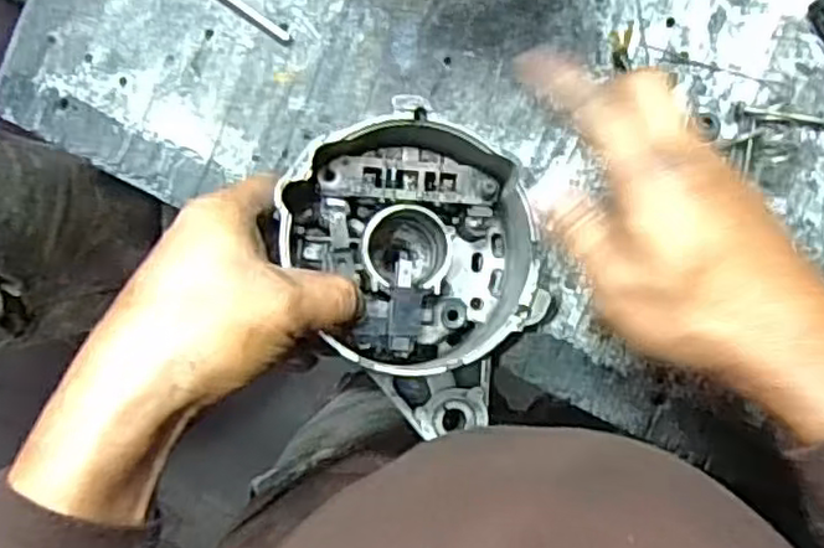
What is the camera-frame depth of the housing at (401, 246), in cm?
39.7
